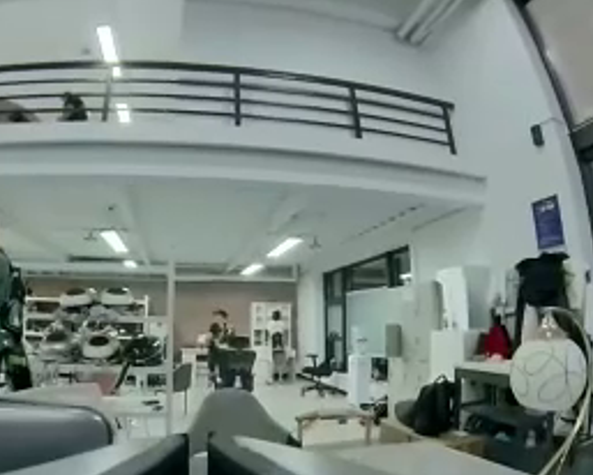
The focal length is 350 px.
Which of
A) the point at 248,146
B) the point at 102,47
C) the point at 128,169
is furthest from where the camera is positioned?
the point at 102,47

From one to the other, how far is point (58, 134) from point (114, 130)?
1.504 ft

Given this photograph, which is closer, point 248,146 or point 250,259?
point 248,146

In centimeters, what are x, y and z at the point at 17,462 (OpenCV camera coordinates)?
(-6.9, 5.9, 6.0)

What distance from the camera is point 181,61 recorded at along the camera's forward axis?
10.457ft

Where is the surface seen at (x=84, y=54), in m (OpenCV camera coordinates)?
(-2.279, -2.175, 3.251)

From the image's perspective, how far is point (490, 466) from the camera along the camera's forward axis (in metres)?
0.79

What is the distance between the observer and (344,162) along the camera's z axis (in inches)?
126.86

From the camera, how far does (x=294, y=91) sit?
11.284 feet

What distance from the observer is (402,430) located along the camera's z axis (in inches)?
98.63

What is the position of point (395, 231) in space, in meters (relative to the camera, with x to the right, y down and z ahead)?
(1.380, -0.086, 4.963)

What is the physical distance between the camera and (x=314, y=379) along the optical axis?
5.33 m

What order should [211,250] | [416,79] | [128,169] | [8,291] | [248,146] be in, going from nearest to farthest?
[8,291]
[128,169]
[248,146]
[416,79]
[211,250]

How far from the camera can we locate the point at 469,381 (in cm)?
264.4

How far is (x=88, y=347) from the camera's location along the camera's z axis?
7.491 ft

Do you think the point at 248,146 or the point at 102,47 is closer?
the point at 248,146

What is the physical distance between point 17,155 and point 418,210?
14.028 ft

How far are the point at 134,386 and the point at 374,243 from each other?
381.5 cm

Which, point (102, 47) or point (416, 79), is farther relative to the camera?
point (416, 79)

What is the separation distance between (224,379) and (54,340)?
2507mm

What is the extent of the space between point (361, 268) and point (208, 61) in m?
3.84

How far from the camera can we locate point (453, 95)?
403.0cm

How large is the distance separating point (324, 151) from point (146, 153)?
151.6cm
